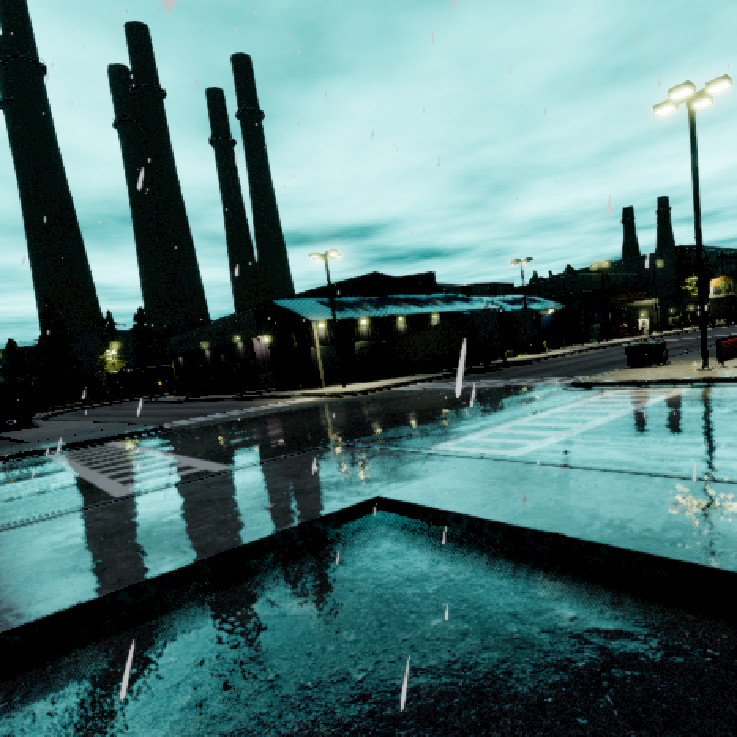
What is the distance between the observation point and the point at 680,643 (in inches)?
151

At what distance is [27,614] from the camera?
212 inches

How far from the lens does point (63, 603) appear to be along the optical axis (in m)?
5.54

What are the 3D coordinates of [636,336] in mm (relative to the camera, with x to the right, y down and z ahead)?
(36251, -4059, 66189)

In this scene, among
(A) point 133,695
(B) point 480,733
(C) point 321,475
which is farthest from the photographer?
(C) point 321,475

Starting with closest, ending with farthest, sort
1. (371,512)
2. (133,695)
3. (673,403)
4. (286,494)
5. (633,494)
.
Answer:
(133,695) < (633,494) < (371,512) < (286,494) < (673,403)

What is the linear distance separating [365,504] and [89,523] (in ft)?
16.1

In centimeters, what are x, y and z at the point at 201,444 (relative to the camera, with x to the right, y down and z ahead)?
(-623, 294, 1931)

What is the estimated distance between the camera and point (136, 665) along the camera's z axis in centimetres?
489

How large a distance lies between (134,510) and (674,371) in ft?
64.3

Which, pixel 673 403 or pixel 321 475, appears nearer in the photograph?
pixel 321 475

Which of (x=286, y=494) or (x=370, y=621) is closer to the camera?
(x=370, y=621)

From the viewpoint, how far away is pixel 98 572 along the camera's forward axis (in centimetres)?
637

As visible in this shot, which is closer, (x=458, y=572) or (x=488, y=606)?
(x=488, y=606)

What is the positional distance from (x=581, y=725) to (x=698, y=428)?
30.6ft

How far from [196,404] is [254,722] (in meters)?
46.1

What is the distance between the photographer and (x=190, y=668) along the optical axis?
184 inches

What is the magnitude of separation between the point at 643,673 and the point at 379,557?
11.9 feet

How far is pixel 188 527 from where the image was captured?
7.70m

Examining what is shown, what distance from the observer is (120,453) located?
19.8 meters

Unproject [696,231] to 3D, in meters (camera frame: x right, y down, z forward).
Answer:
(12.23, -5.04, 18.45)

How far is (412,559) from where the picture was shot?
6.36 meters

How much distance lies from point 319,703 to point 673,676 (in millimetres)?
2757
